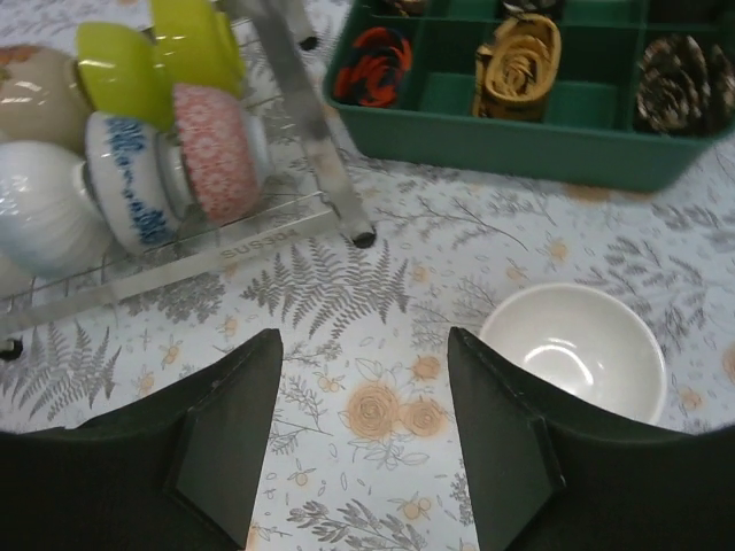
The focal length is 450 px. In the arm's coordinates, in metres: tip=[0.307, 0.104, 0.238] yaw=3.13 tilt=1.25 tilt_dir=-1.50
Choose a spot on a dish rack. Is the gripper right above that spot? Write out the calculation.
Dish rack: at (256, 238)
Going straight down, the gripper lands at: (430, 406)
Gap right in the picture ≈ -0.122 m
Gap up in the picture ≈ 0.123 m
Picture right, in the arm's axes = (cos(yaw), sin(yaw)) = (cos(3.13), sin(3.13)) = (-1.000, 0.012)
Picture up, in the arm's axes = (-sin(yaw), cos(yaw)) = (-0.012, -1.000)
Move = gap right × picture right + gap up × picture up = -0.122 × (-1.000, 0.012) + 0.123 × (-0.012, -1.000) = (0.121, -0.124) m
Target = tip + move = (0.307, 0.104) + (0.121, -0.124) = (0.428, -0.020) m
Length of the move = √(0.121² + (-0.124)²) = 0.173 m
Lined up (within 0.02 m)? 0.173 ≥ 0.02, so no
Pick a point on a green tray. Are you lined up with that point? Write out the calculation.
Green tray: at (586, 142)
Going straight down, the gripper lands at: (430, 406)
Gap right in the picture ≈ 0.128 m
Gap up in the picture ≈ 0.176 m
Picture right, in the arm's axes = (cos(yaw), sin(yaw)) = (cos(3.13), sin(3.13)) = (-1.000, 0.012)
Picture up, in the arm's axes = (-sin(yaw), cos(yaw)) = (-0.012, -1.000)
Move = gap right × picture right + gap up × picture up = 0.128 × (-1.000, 0.012) + 0.176 × (-0.012, -1.000) = (-0.130, -0.174) m
Target = tip + move = (0.307, 0.104) + (-0.130, -0.174) = (0.177, -0.070) m
Length of the move = √((-0.130)² + (-0.174)²) = 0.217 m
Lined up (within 0.02 m)? 0.217 ≥ 0.02, so no
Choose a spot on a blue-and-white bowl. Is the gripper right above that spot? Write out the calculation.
Blue-and-white bowl: at (139, 200)
Going straight down, the gripper lands at: (430, 406)
Gap right in the picture ≈ -0.201 m
Gap up in the picture ≈ 0.142 m
Picture right, in the arm's axes = (cos(yaw), sin(yaw)) = (cos(3.13), sin(3.13)) = (-1.000, 0.012)
Picture up, in the arm's axes = (-sin(yaw), cos(yaw)) = (-0.012, -1.000)
Move = gap right × picture right + gap up × picture up = -0.201 × (-1.000, 0.012) + 0.142 × (-0.012, -1.000) = (0.199, -0.144) m
Target = tip + move = (0.307, 0.104) + (0.199, -0.144) = (0.506, -0.040) m
Length of the move = √(0.199² + (-0.144)²) = 0.246 m
Lined up (within 0.02 m)? 0.246 ≥ 0.02, so no
